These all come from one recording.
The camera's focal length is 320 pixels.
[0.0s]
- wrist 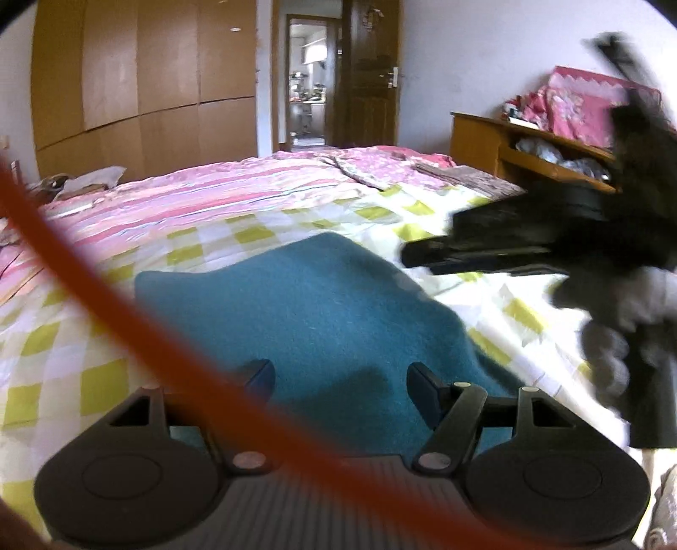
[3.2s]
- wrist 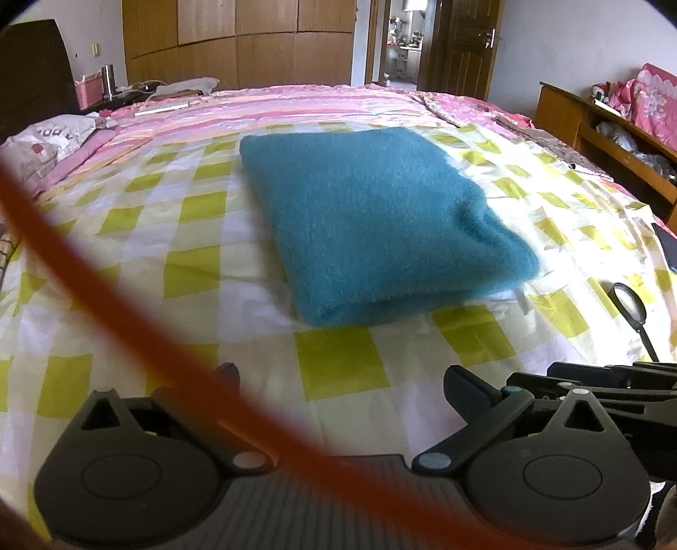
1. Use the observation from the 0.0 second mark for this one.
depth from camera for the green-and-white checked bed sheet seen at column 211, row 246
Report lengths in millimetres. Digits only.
439
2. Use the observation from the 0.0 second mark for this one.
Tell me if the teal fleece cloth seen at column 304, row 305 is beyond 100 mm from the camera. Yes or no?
yes
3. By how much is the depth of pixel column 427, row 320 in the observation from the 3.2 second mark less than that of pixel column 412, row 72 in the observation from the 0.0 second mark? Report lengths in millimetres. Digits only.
1754
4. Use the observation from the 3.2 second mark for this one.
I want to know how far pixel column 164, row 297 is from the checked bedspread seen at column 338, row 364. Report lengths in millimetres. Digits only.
156
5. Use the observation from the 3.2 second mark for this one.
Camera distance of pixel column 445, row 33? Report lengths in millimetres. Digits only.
2145
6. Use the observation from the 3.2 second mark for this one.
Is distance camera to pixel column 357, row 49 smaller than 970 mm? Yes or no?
no
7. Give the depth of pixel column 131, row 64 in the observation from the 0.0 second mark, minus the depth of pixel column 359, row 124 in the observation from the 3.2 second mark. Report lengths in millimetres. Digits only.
644
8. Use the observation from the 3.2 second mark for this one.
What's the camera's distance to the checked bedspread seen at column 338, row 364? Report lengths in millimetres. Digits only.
205
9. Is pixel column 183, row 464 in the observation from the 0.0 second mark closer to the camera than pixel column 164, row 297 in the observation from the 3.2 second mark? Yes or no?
yes
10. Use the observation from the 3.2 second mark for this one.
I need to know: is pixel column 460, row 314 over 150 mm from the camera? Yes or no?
yes
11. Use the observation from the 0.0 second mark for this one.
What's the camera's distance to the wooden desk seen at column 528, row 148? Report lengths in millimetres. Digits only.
1144
